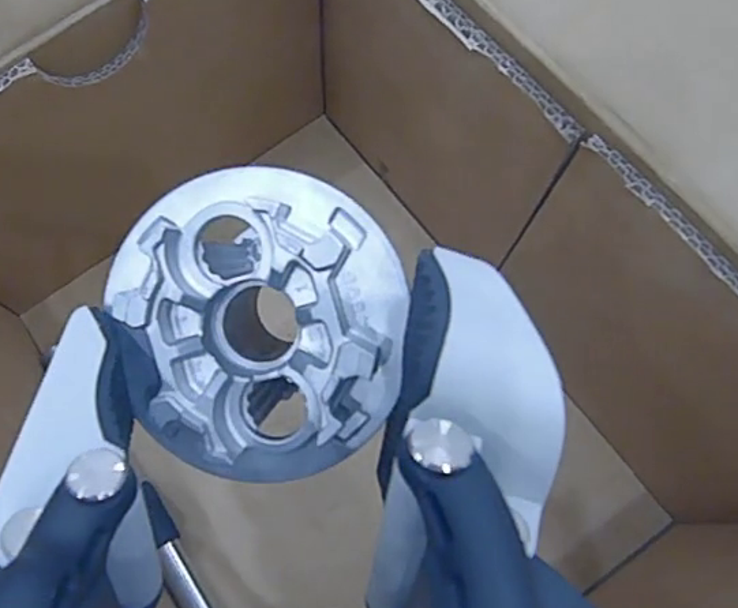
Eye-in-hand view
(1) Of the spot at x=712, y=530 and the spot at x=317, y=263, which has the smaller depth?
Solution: spot at x=317, y=263
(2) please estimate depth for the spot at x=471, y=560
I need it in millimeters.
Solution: 76
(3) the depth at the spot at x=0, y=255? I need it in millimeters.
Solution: 298
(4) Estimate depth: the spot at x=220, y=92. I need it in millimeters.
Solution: 315
